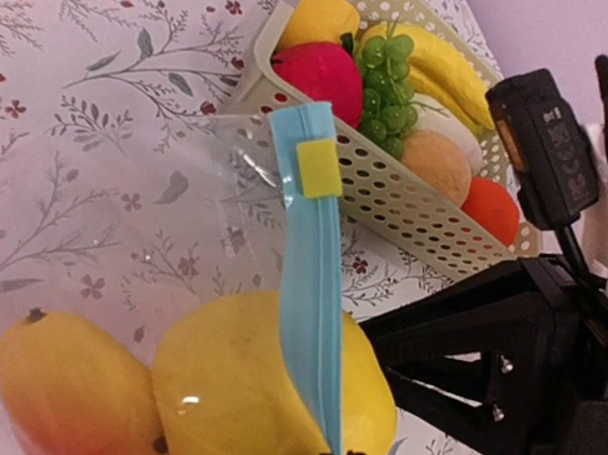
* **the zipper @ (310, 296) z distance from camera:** 9.4 cm
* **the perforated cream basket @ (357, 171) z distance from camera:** 26.9 cm
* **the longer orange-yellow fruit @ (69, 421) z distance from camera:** 12.5 cm
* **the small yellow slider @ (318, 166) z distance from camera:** 9.6 cm
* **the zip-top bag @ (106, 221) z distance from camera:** 21.3 cm
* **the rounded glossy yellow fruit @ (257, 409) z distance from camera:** 11.5 cm
